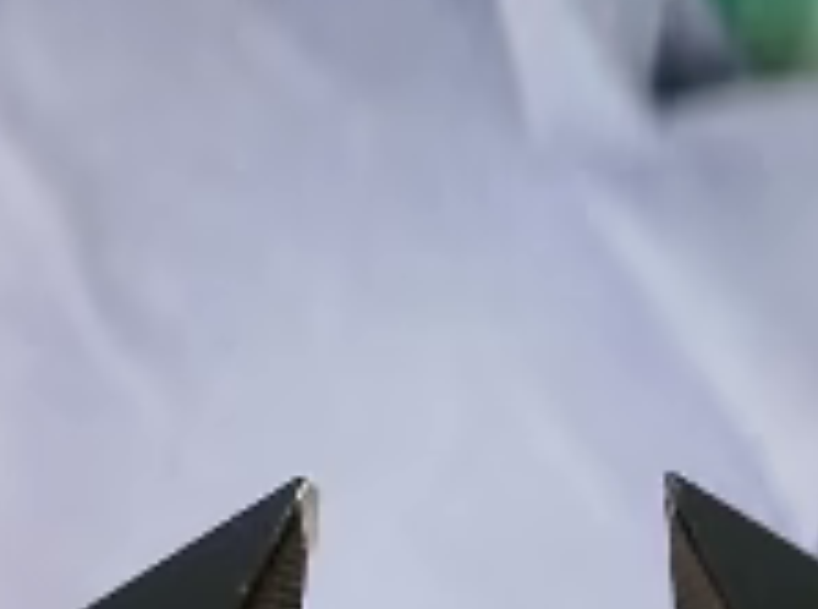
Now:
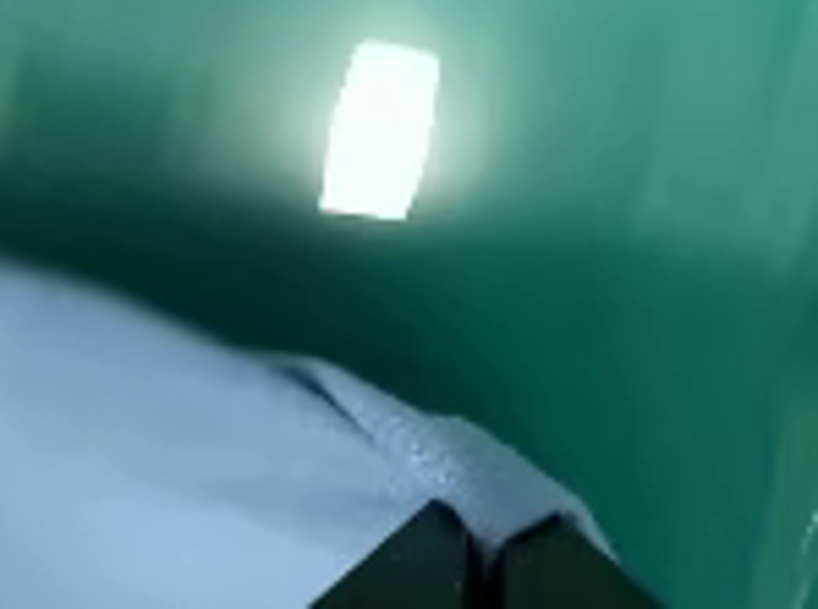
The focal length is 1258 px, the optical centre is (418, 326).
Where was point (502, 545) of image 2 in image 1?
on the gripper
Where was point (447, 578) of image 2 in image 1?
on the gripper
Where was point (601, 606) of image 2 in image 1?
on the gripper
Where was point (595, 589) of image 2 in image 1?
on the gripper
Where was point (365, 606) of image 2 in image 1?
on the gripper
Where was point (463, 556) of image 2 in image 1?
on the gripper
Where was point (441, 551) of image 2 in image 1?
on the gripper
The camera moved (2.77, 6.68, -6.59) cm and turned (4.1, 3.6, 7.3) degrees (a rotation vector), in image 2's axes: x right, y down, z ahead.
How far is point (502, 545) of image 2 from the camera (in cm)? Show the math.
In image 1: it moves with the camera, so can't triangulate
Depth by eye ≈ 14.6 cm
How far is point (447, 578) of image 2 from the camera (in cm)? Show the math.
In image 1: it moves with the camera, so can't triangulate
Depth by eye ≈ 13.1 cm
